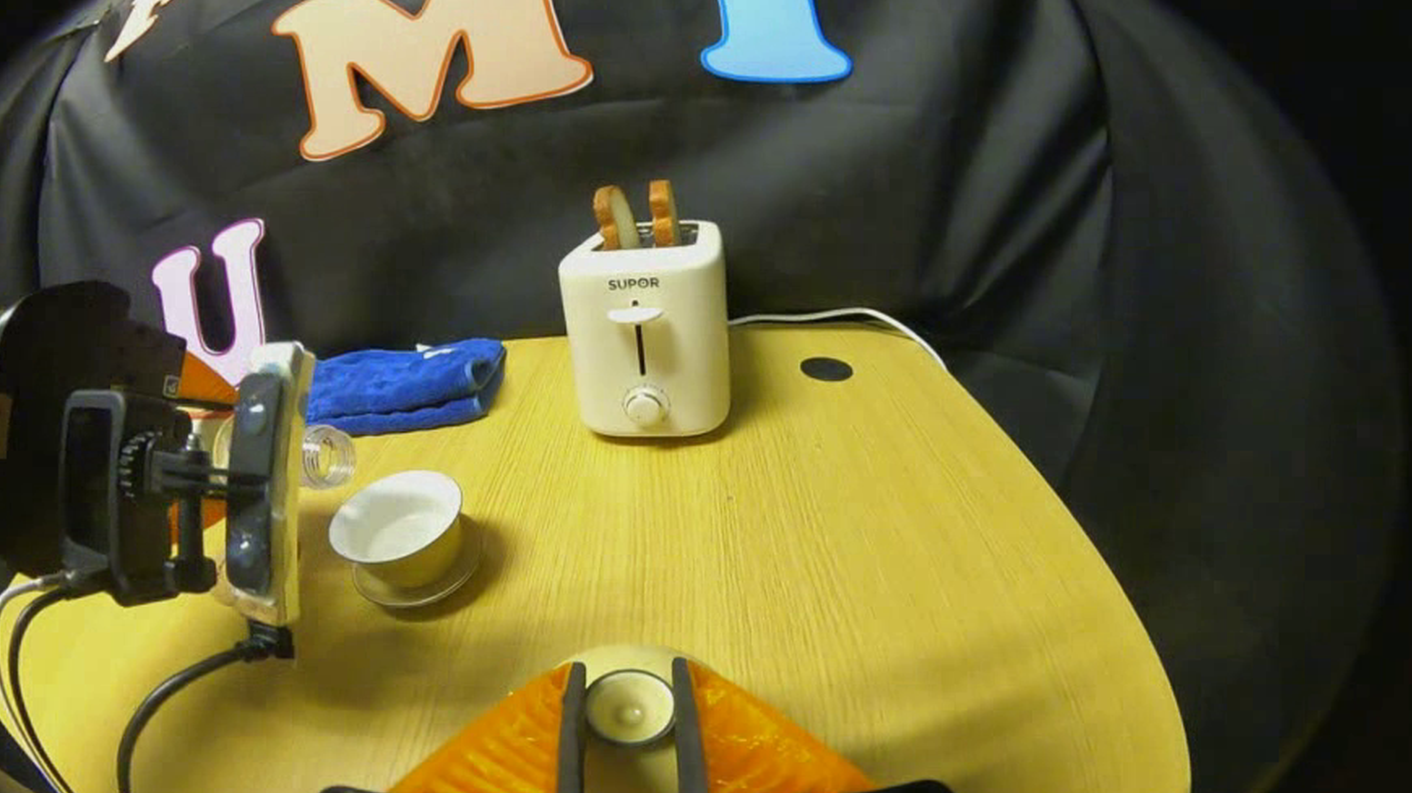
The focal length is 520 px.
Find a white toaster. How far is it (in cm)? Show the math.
Location: (648, 326)
Endpoints: (566, 336), (726, 324)
Size in the image = sqrt((726 - 566)**2 + (336 - 324)**2) = 160 px
Actual size ~ 12.2 cm
Depth = focal length * actual size / size in the image = 520 * 12.2 / 160 = 39.6 cm
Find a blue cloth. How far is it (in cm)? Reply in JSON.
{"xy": [388, 391], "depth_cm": 50.4}
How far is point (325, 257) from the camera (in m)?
0.590
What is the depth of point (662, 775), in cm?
10.9
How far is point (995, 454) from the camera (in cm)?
35.5
